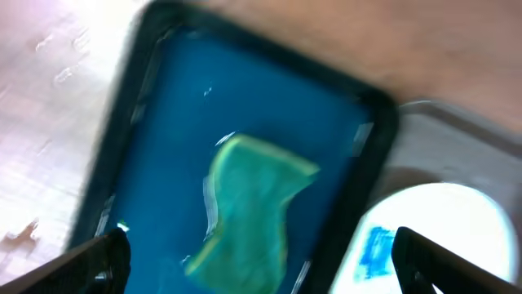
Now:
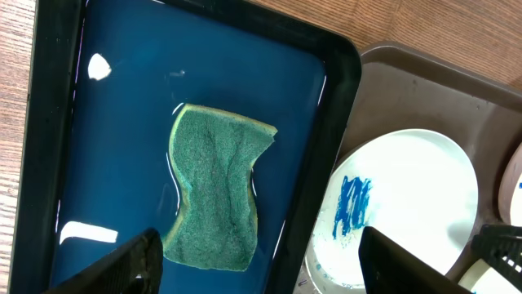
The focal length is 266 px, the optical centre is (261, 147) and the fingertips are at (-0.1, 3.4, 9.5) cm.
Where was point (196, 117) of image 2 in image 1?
[243, 149]
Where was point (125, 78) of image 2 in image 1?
[184, 105]
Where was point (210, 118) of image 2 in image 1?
[256, 151]
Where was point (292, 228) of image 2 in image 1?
[318, 266]
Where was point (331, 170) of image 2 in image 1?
[362, 212]
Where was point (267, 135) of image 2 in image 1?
[305, 175]
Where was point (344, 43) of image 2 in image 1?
[384, 98]
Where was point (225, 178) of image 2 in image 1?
[261, 211]
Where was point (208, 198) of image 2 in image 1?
[241, 228]
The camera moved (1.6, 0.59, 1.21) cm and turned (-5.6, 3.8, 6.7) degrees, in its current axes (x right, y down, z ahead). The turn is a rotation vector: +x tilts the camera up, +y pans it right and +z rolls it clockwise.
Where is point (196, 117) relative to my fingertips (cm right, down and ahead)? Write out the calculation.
Match in image 1: (243, 149)
Lens distortion: small
Without the rotation = (243, 149) rotated by (5.6, -3.8, -6.7) degrees = (224, 126)
Shift in x = 224 - 196 = 28 px
Pixels from centre = 224 - 261 = -37 px
Depth = (focal length * move right - pixels from centre * move ahead) / shift = (266 * 1.6 - (-37) * 1.21) / 28 = (425.6 - (-44.77)) / 28 = 470.37 / 28 = 16.8 cm
Right of the camera = (x - centre x) * depth / focal length = (196 - 261) * 16.8 / 266 = -4.1 cm
Down from the camera = (y - centre y) * depth / focal length = (117 - 147) * 16.8 / 266 = -1.9 cm
Offset = (right, down, depth) - fingertips = (-4.1, -1.9, 16.8) - (-0.1, 3.4, 9.5) = (-4.0, -5.3, 7.3) cm
Between the fingers? no
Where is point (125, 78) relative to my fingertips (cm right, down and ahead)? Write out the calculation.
Match in image 1: (184, 105)
Lens distortion: small
Without the rotation = (184, 105) rotated by (5.6, -3.8, -6.7) degrees = (157, 87)
Shift in x = 157 - 125 = 32 px
Pixels from centre = 157 - 261 = -104 px
Depth = (focal length * move right - pixels from centre * move ahead) / shift = (266 * 1.6 - (-104) * 1.21) / 32 = (425.6 - (-125.84)) / 32 = 551.44 / 32 = 17.2 cm
Right of the camera = (x - centre x) * depth / focal length = (125 - 261) * 17.2 / 266 = -8.8 cm
Down from the camera = (y - centre y) * depth / focal length = (78 - 147) * 17.2 / 266 = -4.5 cm
Offset = (right, down, depth) - fingertips = (-8.8, -4.5, 17.2) - (-0.1, 3.4, 9.5) = (-8.7, -7.9, 7.7) cm
Between the fingers? no
